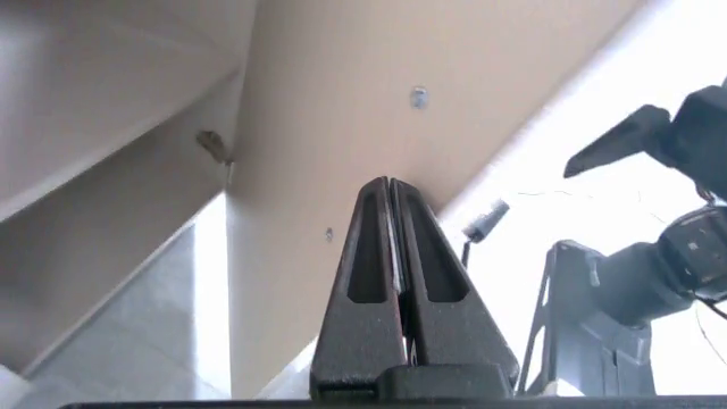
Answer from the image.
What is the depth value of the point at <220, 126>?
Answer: Around 59.1 centimeters.
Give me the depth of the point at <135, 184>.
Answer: Looks like 63.5 centimeters.
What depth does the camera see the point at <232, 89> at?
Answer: I'd say 52.7 centimeters.
